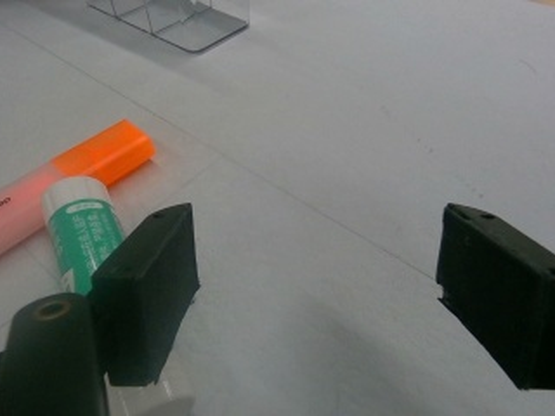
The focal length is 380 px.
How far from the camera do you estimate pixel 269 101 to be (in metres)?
0.22

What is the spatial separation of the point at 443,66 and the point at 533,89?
0.185 ft

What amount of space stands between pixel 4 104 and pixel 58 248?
0.14 metres

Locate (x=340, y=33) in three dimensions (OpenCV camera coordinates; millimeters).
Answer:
(46, -127, 274)

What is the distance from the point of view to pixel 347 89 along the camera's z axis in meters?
0.23

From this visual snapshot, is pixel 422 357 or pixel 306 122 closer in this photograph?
pixel 422 357

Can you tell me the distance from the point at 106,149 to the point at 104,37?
0.14 m

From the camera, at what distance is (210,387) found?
0.408 feet

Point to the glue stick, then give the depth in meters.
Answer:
[80, 233], 0.132 meters

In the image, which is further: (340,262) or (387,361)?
(340,262)

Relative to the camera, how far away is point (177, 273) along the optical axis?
0.08 m

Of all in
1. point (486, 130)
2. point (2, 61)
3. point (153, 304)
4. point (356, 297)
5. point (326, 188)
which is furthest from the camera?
point (2, 61)

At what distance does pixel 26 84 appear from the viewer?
23.2cm

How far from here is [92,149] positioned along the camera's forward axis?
0.17m

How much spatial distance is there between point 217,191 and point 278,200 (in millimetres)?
29

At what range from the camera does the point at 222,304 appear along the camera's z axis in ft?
0.47

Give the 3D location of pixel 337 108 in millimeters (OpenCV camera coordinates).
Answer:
(35, -58, 218)

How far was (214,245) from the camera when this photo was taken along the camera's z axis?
0.522ft
